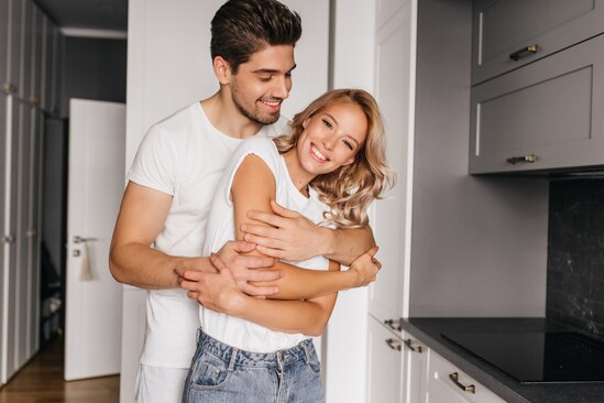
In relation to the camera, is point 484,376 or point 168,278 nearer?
point 168,278

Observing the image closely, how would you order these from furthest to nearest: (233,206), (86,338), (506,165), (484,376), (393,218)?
(86,338)
(393,218)
(506,165)
(484,376)
(233,206)

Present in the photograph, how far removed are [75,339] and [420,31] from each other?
3.49 metres

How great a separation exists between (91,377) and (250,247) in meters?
3.97

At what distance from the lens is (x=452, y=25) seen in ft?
8.36

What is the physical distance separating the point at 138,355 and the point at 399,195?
148 centimetres

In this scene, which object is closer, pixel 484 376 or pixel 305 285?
pixel 305 285

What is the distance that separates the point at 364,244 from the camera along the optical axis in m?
1.63

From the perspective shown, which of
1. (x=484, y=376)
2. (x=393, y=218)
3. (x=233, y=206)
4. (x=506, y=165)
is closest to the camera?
(x=233, y=206)

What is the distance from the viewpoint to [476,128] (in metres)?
2.50

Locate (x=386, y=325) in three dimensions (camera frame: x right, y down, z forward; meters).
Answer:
(0.35, 0.51, 2.66)

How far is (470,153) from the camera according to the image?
8.36 feet

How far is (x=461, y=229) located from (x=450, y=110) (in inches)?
18.5

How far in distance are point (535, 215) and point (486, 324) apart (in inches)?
19.5

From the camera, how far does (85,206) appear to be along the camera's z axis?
478 cm

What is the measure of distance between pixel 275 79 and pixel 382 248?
136 cm

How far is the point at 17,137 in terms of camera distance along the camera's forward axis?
4669mm

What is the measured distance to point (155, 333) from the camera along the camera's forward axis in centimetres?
175

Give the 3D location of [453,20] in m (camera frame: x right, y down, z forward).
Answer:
(0.60, -0.71, 2.54)

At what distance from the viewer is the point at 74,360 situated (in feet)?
15.6

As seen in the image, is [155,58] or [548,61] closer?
[548,61]

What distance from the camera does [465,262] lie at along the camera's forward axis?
2.53 metres

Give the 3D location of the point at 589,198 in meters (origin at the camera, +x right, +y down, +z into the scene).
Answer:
(1.04, -0.01, 2.34)
